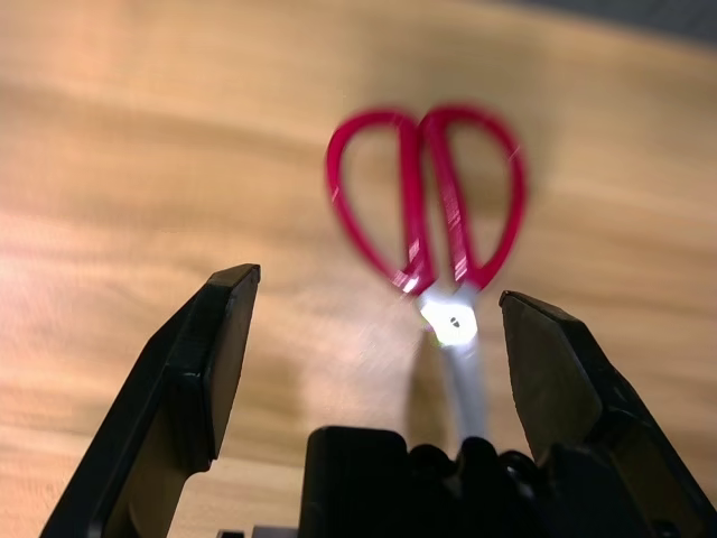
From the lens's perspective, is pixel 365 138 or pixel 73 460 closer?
pixel 73 460

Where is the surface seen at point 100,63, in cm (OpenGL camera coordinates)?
(-10.9, 9.1, -18.8)

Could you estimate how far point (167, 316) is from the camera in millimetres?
161

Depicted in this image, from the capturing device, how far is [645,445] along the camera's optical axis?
0.233 ft

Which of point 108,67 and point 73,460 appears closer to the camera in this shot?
point 73,460

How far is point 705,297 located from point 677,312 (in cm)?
1.4

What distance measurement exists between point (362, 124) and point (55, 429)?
15.9cm

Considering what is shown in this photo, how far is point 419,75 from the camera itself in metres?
0.194

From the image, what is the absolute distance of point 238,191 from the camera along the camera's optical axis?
0.176 meters

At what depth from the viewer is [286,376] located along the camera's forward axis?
0.158 meters

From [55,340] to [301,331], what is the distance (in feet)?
0.287

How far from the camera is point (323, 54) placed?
0.639 feet

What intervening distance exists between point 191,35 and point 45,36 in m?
0.062

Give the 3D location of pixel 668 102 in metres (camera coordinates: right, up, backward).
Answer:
(0.142, 0.078, -0.197)

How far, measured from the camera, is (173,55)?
19.1cm

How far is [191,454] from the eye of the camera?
8.4 centimetres

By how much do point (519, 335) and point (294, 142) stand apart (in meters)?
0.120

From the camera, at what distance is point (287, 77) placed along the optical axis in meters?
0.191

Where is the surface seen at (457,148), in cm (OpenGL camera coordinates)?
(4.3, 5.3, -18.6)

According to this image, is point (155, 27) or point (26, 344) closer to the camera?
point (26, 344)

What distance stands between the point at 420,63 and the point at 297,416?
158mm
